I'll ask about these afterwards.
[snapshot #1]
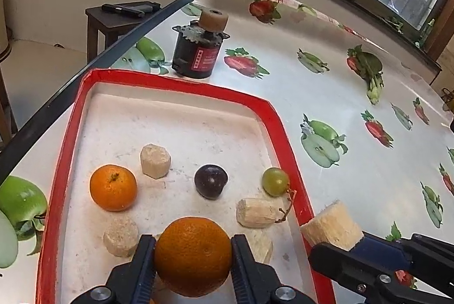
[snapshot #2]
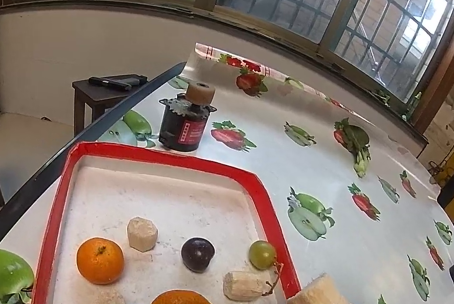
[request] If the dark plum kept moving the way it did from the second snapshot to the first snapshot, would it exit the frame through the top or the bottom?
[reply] the top
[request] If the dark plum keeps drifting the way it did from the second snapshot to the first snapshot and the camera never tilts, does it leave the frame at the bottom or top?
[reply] top
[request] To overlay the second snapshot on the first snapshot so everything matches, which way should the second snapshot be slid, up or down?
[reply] up
